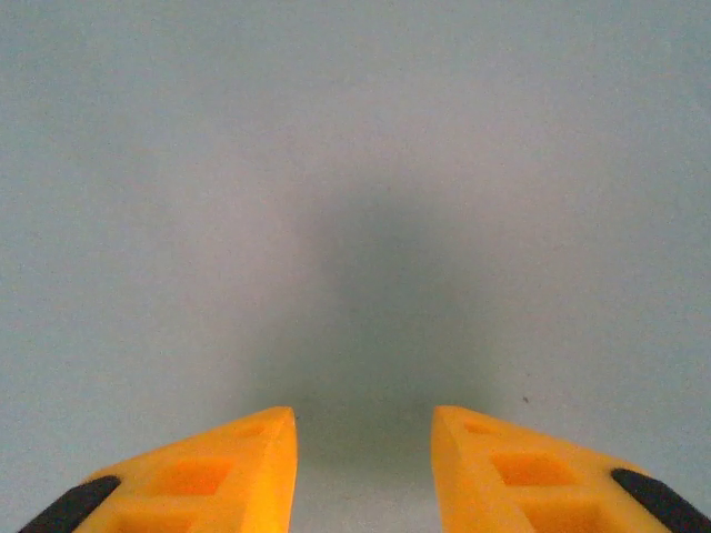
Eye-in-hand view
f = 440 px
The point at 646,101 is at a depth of 3.8 in.
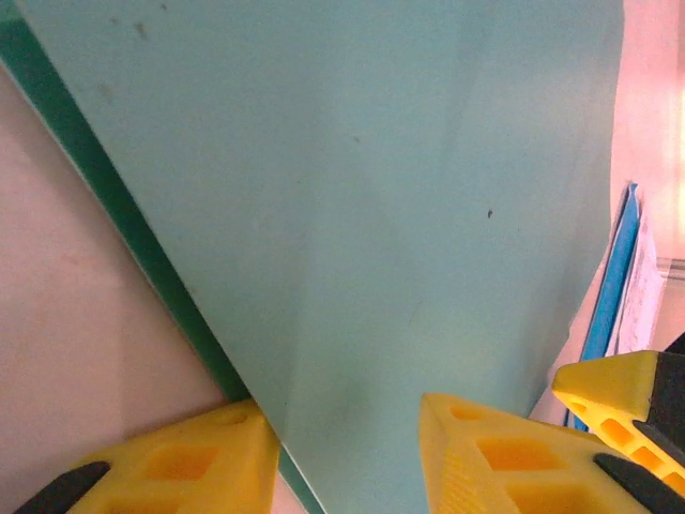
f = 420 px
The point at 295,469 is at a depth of 4.1 in.
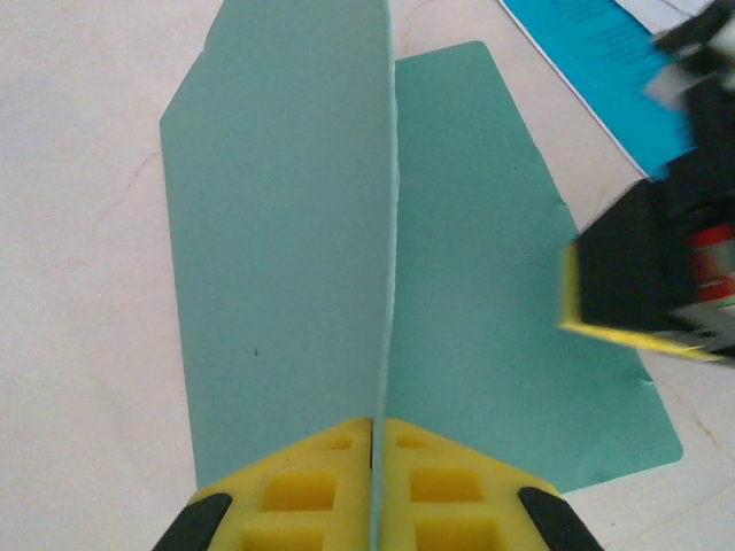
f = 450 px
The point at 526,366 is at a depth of 10.0 in.
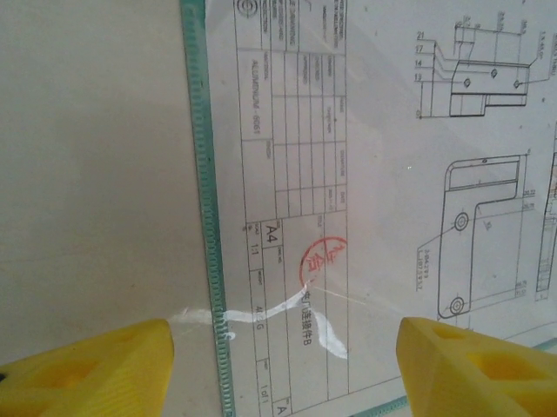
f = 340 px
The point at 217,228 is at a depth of 4.3 in.
